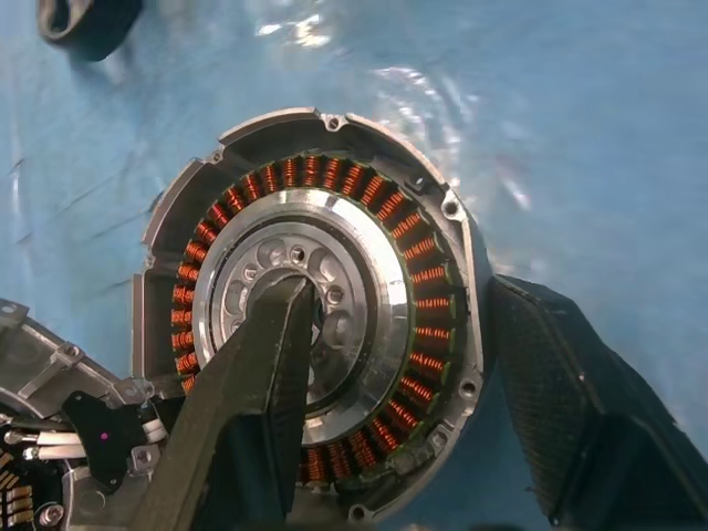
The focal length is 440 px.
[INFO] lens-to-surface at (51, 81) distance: 19.2 cm
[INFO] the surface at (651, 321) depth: 10.0 cm
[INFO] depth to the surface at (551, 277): 10.9 cm
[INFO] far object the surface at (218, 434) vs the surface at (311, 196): the surface at (311, 196)
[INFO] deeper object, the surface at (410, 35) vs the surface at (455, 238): the surface at (410, 35)
